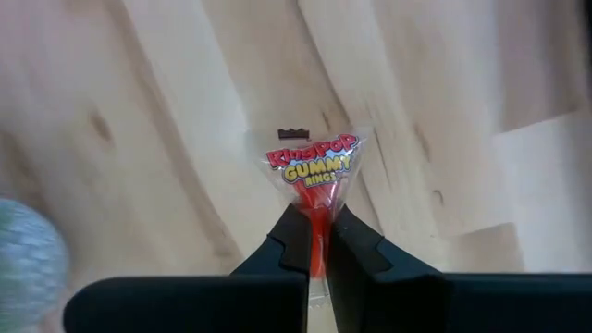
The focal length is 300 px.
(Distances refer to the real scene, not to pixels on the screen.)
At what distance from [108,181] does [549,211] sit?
0.911 feet

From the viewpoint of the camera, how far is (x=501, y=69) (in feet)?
0.533

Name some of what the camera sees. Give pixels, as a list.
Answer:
- clear-wrapped red gummy candy packet (314,176)

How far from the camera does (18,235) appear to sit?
16.9 cm

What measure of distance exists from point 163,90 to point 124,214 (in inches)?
3.53

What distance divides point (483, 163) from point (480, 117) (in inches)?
1.05

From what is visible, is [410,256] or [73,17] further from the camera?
[73,17]

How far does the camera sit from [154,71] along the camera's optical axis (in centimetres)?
18.1

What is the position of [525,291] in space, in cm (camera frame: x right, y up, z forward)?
(2.7, -1.5, 3.4)

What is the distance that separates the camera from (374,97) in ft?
0.565

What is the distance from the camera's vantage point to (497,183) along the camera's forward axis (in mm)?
176

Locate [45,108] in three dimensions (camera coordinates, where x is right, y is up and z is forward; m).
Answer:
(-0.161, 0.037, 0.193)

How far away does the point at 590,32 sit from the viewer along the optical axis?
0.154 metres

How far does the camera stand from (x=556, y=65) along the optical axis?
15.9 cm

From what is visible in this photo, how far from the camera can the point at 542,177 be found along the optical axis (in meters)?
0.172

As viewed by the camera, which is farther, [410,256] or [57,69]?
[57,69]

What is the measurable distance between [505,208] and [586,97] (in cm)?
7.2

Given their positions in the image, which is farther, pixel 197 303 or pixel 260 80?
pixel 260 80
